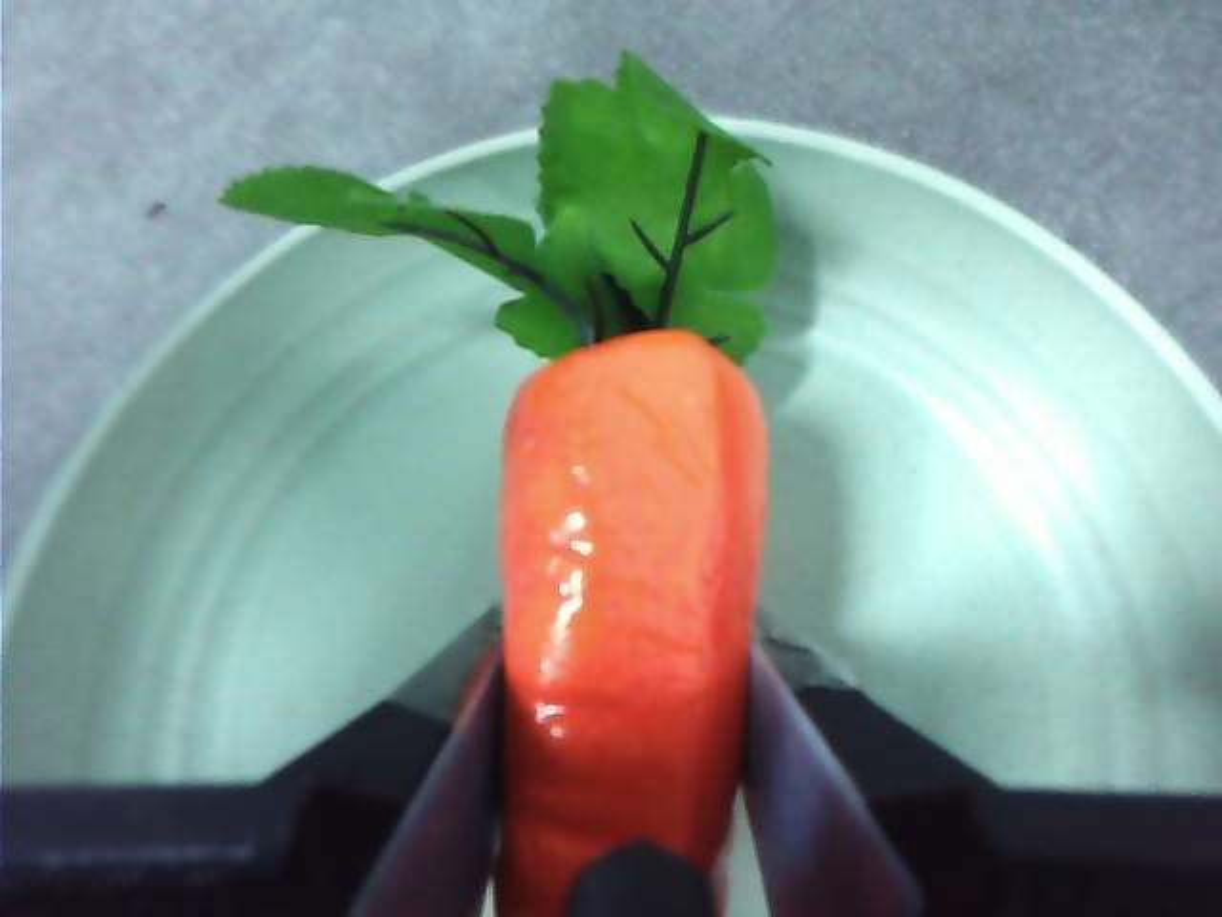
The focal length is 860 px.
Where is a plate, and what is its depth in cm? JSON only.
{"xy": [264, 535], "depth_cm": 16.8}
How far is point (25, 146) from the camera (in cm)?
21.5
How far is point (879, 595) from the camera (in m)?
0.15
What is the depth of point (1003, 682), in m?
0.14
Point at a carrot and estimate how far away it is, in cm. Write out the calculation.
Location: (634, 486)
Opposite edges: (505, 619), (751, 628)
Size in pixels = √((751 − 505)² + (628 − 619)²) = 246 px
Physical size ≈ 3.1 cm
Distance = focal length × physical size ÷ size in pixels = 860 × 3.1 ÷ 246 = 10.8 cm
